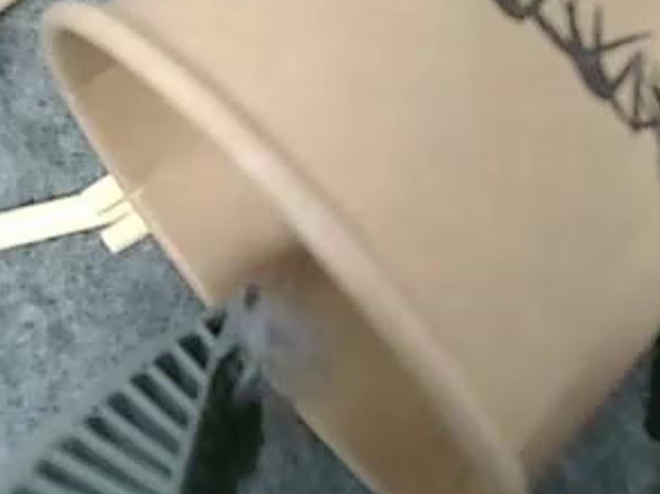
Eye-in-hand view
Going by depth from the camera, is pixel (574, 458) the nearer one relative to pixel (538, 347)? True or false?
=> False.
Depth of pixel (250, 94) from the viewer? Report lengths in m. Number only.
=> 0.077
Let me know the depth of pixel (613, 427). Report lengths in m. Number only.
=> 0.158
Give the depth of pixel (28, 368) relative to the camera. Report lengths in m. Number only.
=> 0.153
